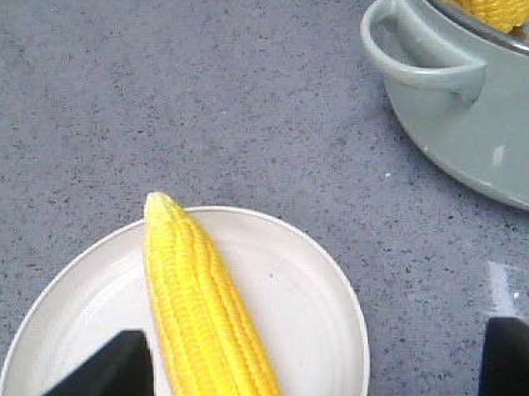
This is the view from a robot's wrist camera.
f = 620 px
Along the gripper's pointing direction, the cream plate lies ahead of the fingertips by 21.7 cm.
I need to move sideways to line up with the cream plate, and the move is 0.9 cm to the left.
